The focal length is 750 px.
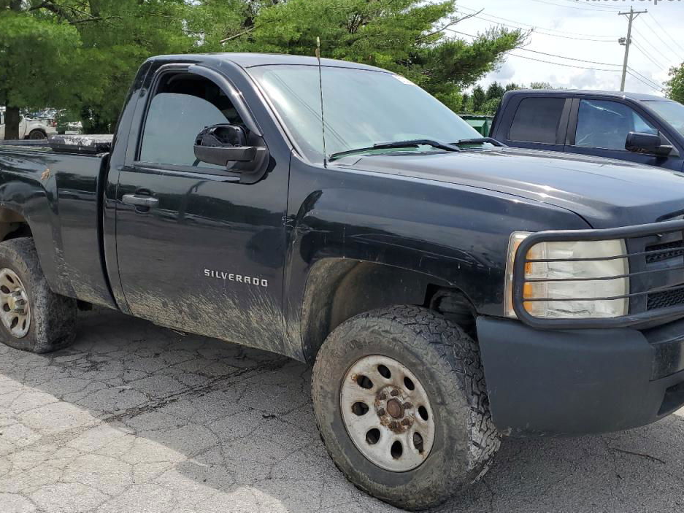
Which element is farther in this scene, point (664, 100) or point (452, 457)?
point (664, 100)

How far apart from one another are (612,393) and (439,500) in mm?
832

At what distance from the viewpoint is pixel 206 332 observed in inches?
157

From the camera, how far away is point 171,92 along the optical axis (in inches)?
166

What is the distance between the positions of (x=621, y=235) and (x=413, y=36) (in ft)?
82.0

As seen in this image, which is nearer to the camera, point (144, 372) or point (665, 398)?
point (665, 398)

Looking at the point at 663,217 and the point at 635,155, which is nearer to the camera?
the point at 663,217

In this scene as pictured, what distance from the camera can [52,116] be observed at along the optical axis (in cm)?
2122

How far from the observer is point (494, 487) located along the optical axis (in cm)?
340

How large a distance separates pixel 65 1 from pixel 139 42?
1.97 m

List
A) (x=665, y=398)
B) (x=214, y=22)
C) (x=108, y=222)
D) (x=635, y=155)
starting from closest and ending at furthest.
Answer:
(x=665, y=398)
(x=108, y=222)
(x=635, y=155)
(x=214, y=22)

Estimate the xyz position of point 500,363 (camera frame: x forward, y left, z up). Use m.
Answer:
(2.74, -0.58, -0.39)

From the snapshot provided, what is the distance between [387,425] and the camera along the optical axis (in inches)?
124

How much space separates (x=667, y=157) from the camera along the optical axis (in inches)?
281

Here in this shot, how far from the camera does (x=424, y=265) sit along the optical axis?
2.93 metres

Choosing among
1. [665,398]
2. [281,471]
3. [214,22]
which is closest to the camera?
[665,398]

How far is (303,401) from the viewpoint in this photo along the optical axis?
4.40 meters

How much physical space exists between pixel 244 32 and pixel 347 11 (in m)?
3.57

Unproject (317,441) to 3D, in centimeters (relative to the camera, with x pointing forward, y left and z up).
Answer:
(387, 12, -96)

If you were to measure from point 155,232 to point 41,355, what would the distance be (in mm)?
1767

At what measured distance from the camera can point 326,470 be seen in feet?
11.6

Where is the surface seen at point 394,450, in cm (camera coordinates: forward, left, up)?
(318, -22, -83)

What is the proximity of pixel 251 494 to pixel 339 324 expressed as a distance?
0.88 metres
